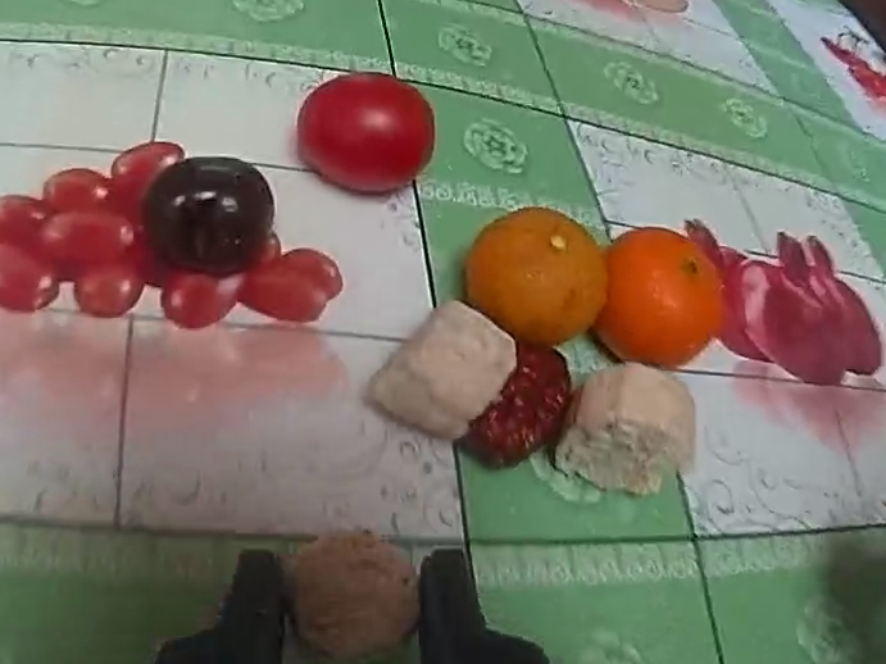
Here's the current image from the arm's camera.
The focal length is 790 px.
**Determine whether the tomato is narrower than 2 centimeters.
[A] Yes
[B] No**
[B] No

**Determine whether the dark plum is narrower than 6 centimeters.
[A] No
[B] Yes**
[B] Yes

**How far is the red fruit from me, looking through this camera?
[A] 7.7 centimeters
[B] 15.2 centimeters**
[B] 15.2 centimeters

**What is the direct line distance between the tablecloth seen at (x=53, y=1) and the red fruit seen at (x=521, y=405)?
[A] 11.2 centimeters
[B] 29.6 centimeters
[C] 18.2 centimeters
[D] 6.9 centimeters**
[C] 18.2 centimeters

